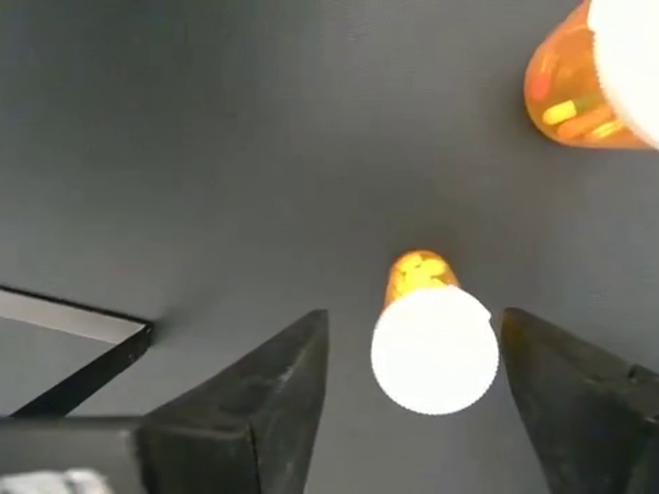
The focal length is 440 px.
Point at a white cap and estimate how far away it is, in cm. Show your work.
Location: (434, 342)
Endpoints: (371, 350), (497, 350)
Apparent size = 497 - 371 = 126 px
Actual size: about 2.5 cm
Distance from the camera = focal length * actual size / apparent size = 440 * 2.5 / 126 = 8.7 cm
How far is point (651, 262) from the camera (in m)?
0.143
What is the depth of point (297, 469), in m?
0.078
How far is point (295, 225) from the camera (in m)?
0.150
